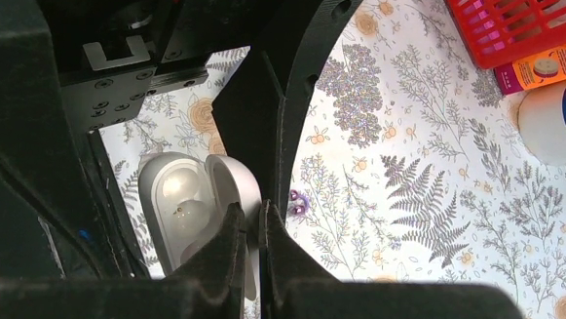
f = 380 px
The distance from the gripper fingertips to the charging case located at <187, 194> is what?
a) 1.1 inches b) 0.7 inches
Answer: a
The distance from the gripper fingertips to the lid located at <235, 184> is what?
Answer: 0.7 inches
